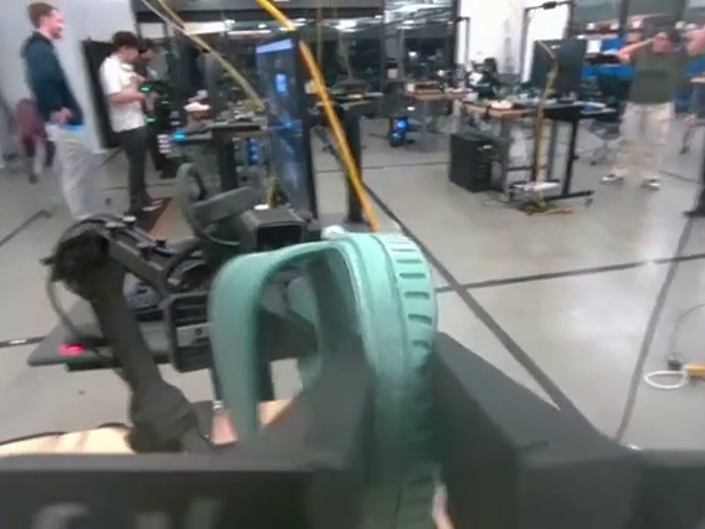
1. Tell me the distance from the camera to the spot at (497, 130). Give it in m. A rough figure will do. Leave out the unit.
5.3
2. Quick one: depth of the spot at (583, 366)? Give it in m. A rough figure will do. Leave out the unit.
2.4
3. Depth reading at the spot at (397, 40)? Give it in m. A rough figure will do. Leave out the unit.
6.0
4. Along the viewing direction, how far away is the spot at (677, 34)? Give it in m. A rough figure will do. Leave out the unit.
4.3
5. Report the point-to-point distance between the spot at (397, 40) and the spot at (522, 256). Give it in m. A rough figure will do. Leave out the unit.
3.7
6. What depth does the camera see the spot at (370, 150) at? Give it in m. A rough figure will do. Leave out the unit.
7.0
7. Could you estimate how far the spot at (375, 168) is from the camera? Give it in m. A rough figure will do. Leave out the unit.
6.3
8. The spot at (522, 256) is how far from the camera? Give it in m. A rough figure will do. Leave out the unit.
3.6
